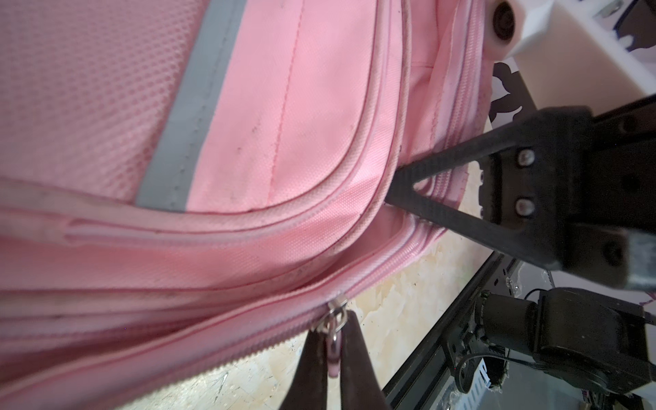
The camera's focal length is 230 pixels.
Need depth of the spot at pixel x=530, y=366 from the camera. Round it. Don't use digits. twenty-six centimetres
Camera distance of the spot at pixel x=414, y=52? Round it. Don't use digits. twelve centimetres
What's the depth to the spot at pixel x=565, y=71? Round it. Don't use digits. eleven centimetres
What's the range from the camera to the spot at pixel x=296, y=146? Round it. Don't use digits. seven centimetres
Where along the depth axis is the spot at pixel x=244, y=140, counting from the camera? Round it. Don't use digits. six centimetres
